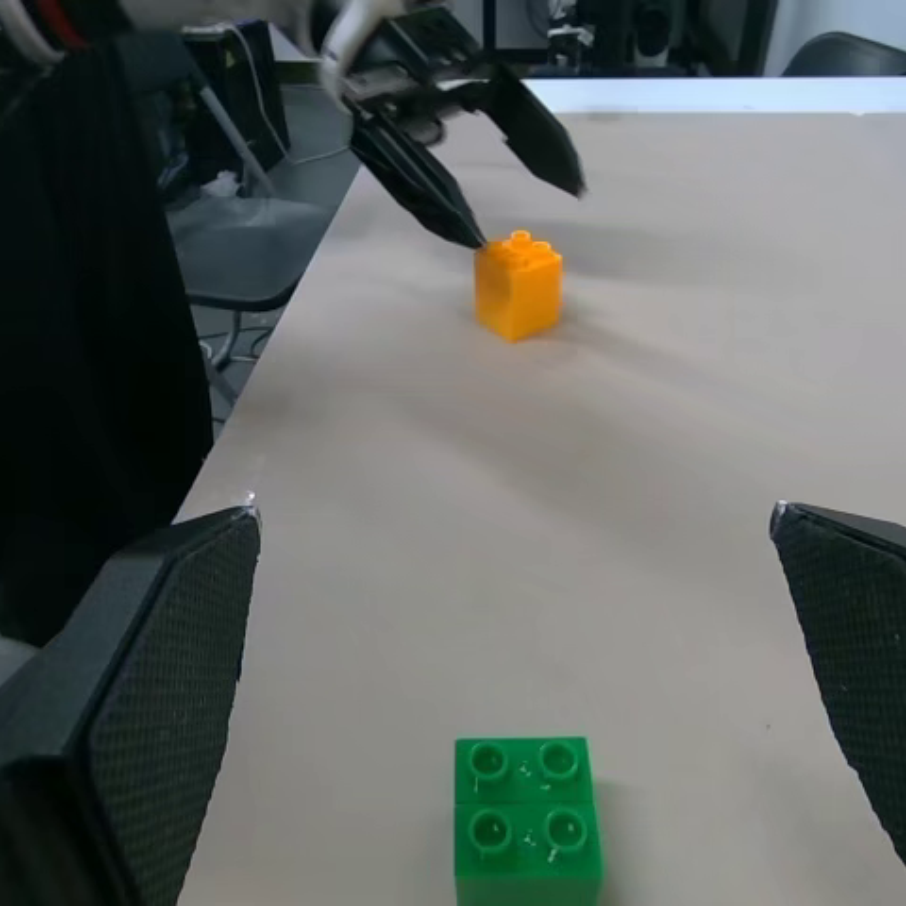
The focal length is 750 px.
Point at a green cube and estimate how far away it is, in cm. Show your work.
Position in the image: (525, 820)
Endpoints: (453, 821), (599, 821)
Span in the image = 599 − 453 = 146 px
Real span ≈ 3.1 cm
Depth = focal length × real span ÷ span in the image = 750 × 3.1 ÷ 146 = 15.9 cm
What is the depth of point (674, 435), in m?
0.300
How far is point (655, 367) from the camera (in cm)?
33.9
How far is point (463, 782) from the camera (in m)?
0.163
